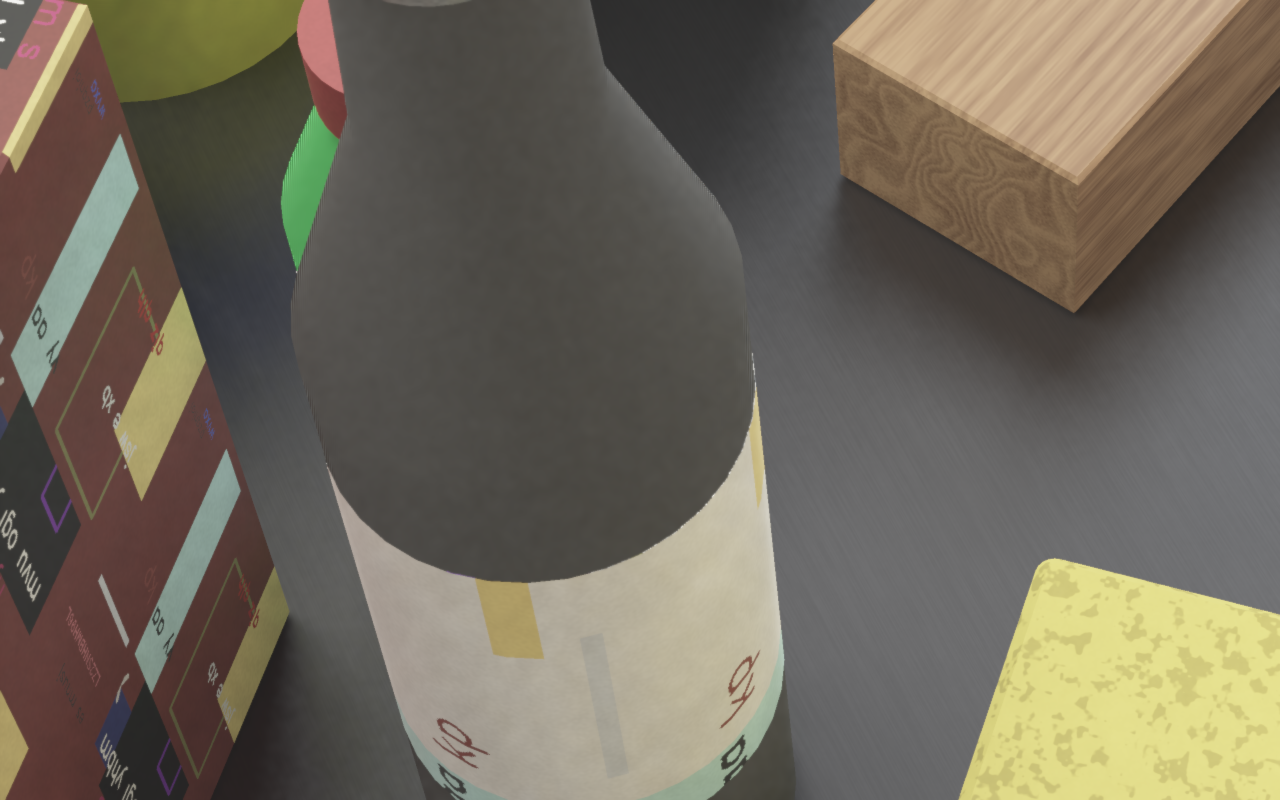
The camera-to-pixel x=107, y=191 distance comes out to 48.0 cm.
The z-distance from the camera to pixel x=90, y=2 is 63.5 cm.
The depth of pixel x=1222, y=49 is 60.3 cm.
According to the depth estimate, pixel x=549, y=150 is 40.9 cm from the camera.
